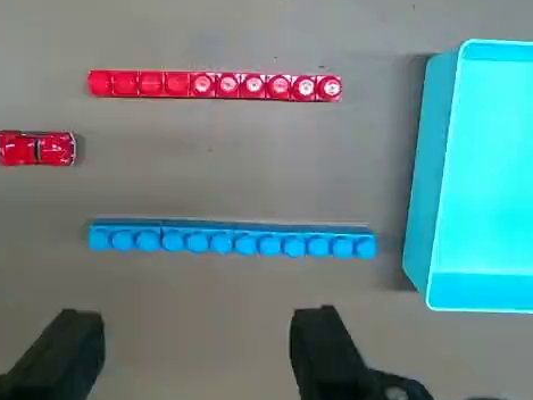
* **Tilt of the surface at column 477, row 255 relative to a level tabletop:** 1 degree
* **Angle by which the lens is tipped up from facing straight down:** 15 degrees
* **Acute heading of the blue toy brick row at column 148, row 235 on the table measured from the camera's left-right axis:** 4 degrees
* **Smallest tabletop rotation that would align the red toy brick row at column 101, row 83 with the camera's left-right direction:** 3 degrees
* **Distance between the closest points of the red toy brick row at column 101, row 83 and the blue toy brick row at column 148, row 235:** 6.4 inches
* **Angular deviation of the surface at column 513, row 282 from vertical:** 8 degrees
